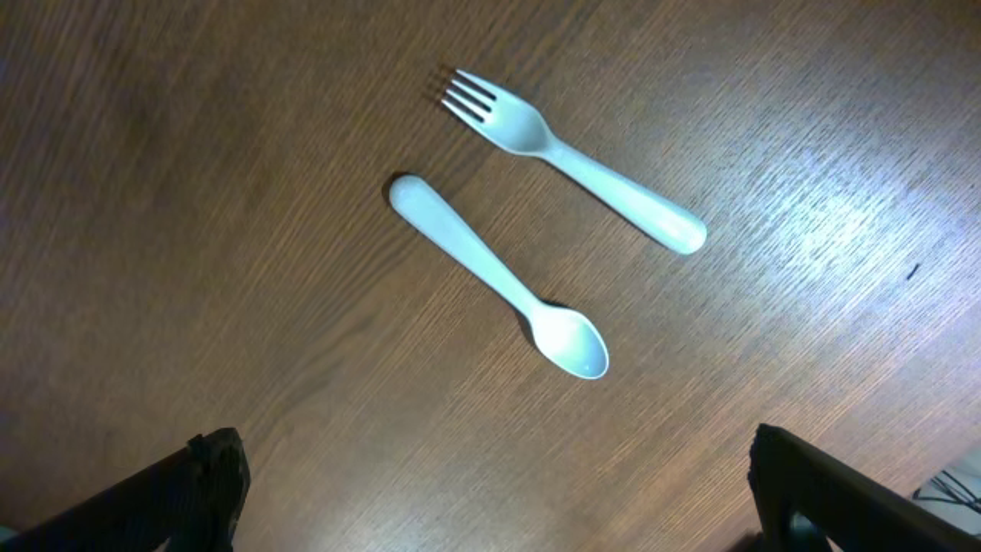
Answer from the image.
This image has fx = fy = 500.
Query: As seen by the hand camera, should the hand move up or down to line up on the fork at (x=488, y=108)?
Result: up
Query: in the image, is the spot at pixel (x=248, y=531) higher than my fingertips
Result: no
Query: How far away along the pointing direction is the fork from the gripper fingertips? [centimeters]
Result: 19.1
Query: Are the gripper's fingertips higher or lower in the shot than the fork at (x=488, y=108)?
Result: lower
